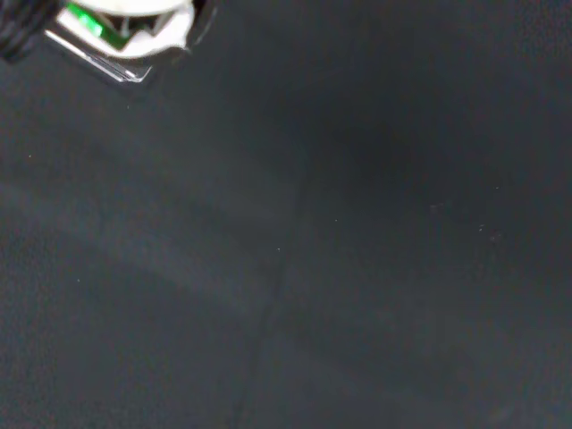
Estimate how far from the lens pixel 59,351 is. Report lengths in mm. Format: JSON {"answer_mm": 296}
Estimate how far from the lens pixel 24,343 is. Report lengths in mm. Format: JSON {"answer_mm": 290}
Estimate how far from the lens pixel 178,304 is. Report lengths in mm. Format: JSON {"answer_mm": 336}
Estimate how far from the lens pixel 377,185 is. Report lengths in mm. Format: JSON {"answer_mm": 458}
Estimate how far from the lens pixel 495,150 is. Report lengths in mm. Format: JSON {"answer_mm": 551}
